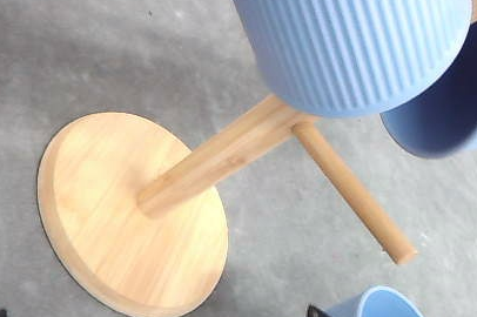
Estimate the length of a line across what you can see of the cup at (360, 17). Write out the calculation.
Physical size ≈ 8.3 cm
Edges: (240, 17), (469, 17)
Size in the image = 469 - 240 = 229 px
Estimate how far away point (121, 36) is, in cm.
44.7
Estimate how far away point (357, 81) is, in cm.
19.3
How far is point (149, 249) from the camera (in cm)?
34.9
